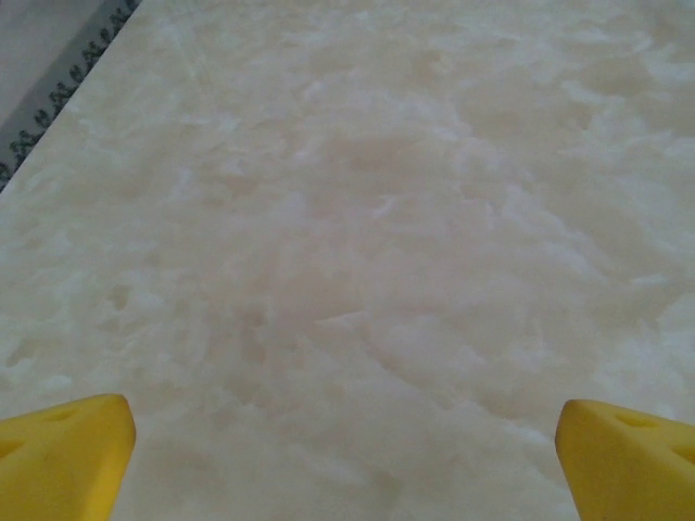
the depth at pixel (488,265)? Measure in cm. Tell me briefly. That's 19.1 cm.
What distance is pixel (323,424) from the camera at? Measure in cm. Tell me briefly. Close to 16.3 cm.
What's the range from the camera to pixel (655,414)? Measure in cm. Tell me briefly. I'd estimate 15.1 cm.
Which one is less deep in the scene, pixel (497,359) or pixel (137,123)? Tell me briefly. That would be pixel (497,359).
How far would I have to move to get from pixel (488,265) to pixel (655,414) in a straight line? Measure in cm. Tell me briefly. Best guess: 8.1 cm.
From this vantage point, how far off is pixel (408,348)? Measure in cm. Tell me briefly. Maybe 17.5 cm.
